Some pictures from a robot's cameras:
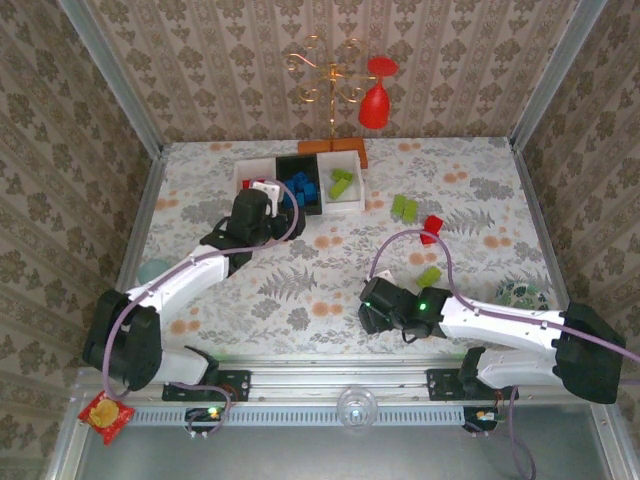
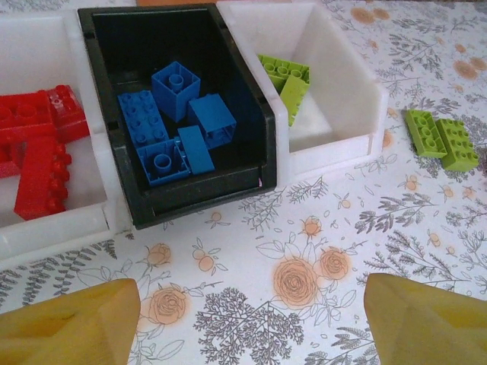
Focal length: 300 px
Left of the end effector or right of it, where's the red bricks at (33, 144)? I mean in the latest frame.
left
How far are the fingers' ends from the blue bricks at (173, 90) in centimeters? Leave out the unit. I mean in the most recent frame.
22.7
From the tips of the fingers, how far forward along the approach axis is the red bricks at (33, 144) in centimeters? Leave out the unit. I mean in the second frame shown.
14.8
